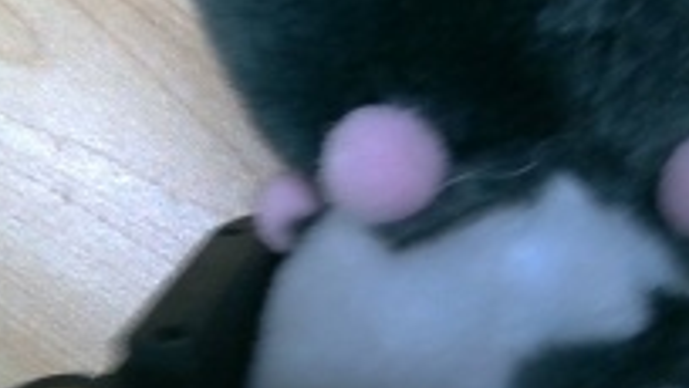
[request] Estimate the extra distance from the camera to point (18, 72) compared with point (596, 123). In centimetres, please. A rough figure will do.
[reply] 6
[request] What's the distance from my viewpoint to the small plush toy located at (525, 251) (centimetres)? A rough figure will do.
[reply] 6
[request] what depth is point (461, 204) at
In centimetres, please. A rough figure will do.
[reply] 7
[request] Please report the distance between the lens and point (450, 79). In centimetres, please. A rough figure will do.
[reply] 7
